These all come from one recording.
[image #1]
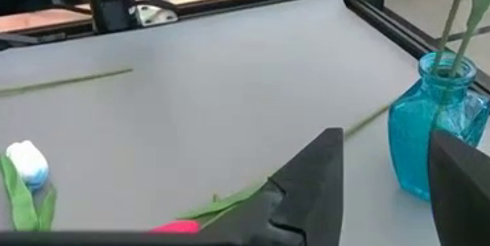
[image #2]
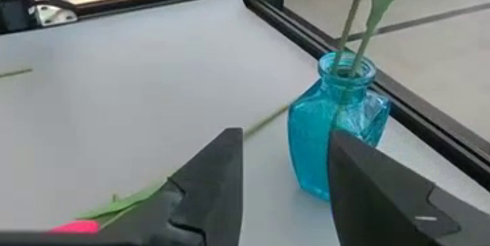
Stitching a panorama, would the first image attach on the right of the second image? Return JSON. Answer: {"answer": "no"}
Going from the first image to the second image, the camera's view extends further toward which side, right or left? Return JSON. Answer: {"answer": "right"}
